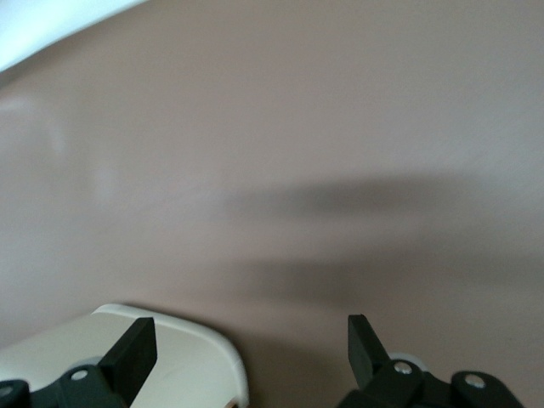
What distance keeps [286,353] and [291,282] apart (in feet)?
0.229

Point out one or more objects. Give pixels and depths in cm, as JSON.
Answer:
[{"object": "toaster", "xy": [183, 361], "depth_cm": 29.2}]

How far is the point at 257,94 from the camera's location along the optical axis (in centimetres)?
31.8

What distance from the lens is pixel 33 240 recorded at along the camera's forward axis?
48.4cm

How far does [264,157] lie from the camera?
31.6cm

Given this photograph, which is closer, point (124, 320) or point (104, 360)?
point (104, 360)

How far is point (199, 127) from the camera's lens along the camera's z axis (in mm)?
348

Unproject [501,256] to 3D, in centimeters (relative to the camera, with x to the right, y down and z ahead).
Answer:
(16.5, 3.8, 23.6)

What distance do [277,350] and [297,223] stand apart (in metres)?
0.126

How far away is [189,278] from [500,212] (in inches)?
11.63

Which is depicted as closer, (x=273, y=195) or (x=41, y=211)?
(x=273, y=195)

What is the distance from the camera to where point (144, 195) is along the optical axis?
0.385 metres

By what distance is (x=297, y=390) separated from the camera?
310 mm

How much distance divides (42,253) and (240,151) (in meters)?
0.361

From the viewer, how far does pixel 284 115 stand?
1.005 ft

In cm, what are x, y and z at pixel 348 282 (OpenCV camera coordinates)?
(6.4, 6.8, 28.5)

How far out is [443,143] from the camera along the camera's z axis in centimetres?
25.1
